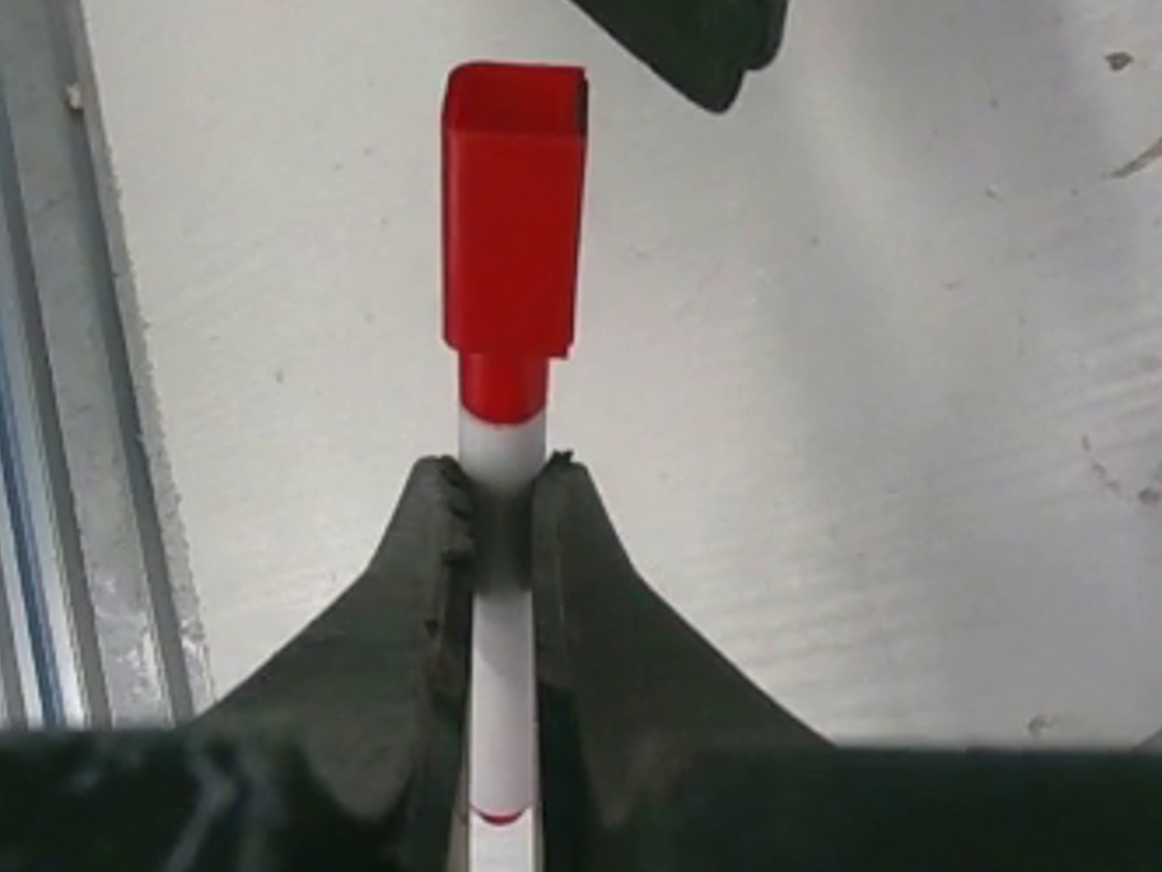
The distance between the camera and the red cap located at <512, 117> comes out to 0.11 m.
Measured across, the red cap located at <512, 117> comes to 0.01 m.
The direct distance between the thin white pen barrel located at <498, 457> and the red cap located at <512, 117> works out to 0.03 m.
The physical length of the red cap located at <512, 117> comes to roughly 0.03 m.
